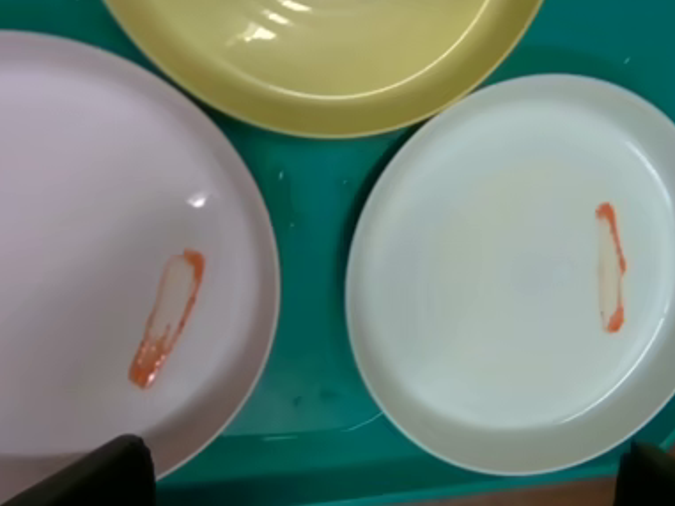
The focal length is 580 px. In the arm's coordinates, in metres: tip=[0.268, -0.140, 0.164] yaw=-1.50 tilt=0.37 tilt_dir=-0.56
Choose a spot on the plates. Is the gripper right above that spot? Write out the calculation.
Plates: pixel (535, 271)
Where the gripper would land: (299, 278)
Error right in the image ≈ 0.113 m
Error up in the image ≈ 0.000 m
Image right, in the arm's axes = (cos(yaw), sin(yaw)) = (cos(-1.50), sin(-1.50)) = (0.071, -0.997)
Image up, in the arm's axes = (-sin(yaw), cos(yaw)) = (0.997, 0.071)
Move = error right × image right + error up × image up = 0.113 × (0.071, -0.997) + 0.000 × (0.997, 0.071) = (0.008, -0.113) m
New position = tip + move = (0.268, -0.140) + (0.008, -0.113) = (0.276, -0.253) m
Length of the move = √(0.008² + (-0.113)²) = 0.113 m
Lined up (within 0.02 m)? 0.113 ≥ 0.02, so no
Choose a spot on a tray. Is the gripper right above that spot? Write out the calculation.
Tray: pixel (649, 15)
Where the gripper would land: (299, 278)
Error right in the image ≈ 0.165 m
Error up in the image ≈ 0.123 m
Image right, in the arm's axes = (cos(yaw), sin(yaw)) = (cos(-1.50), sin(-1.50)) = (0.071, -0.997)
Image up, in the arm's axes = (-sin(yaw), cos(yaw)) = (0.997, 0.071)
Move = error right × image right + error up × image up = 0.165 × (0.071, -0.997) + 0.123 × (0.997, 0.071) = (0.134, -0.156) m
New position = tip + move = (0.268, -0.140) + (0.134, -0.156) = (0.402, -0.296) m
Length of the move = √(0.134² + (-0.156)²) = 0.206 m
Lined up (within 0.02 m)? 0.206 ≥ 0.02, so no
